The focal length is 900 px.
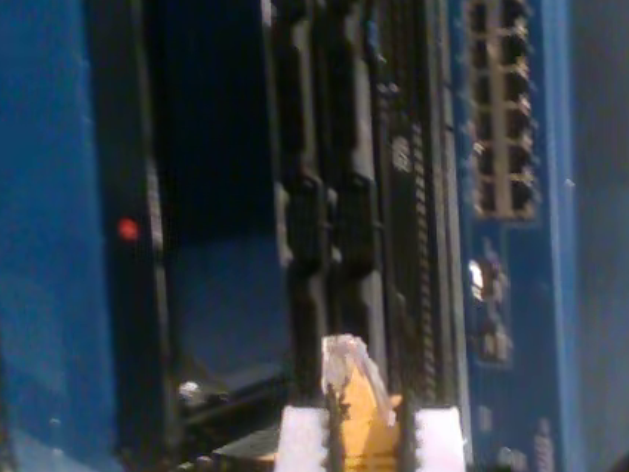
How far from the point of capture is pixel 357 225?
0.386m

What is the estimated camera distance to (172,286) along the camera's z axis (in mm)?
505

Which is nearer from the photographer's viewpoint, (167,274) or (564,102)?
(564,102)

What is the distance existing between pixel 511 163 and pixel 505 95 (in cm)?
2.7

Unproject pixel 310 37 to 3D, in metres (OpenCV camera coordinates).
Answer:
(-0.002, -0.085, 0.388)

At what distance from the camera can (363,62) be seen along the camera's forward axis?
0.373 meters

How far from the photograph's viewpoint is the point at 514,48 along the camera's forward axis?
342 mm

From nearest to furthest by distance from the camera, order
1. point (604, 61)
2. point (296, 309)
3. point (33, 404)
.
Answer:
point (604, 61) → point (296, 309) → point (33, 404)

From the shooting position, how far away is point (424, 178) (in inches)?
14.29

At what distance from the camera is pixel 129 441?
1.675 ft

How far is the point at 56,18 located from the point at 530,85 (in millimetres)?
267

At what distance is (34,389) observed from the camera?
47.8 centimetres

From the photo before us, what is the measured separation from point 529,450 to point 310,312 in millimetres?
112

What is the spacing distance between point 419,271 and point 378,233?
0.025 m

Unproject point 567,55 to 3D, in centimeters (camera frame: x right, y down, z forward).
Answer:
(9.8, -7.0, 34.3)

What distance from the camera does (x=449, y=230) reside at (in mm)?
365

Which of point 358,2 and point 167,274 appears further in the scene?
point 167,274

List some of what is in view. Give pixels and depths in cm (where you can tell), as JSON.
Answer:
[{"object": "cable", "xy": [366, 469]}, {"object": "clear plug", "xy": [347, 364]}, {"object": "blue switch", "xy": [606, 123], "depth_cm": 37.2}]
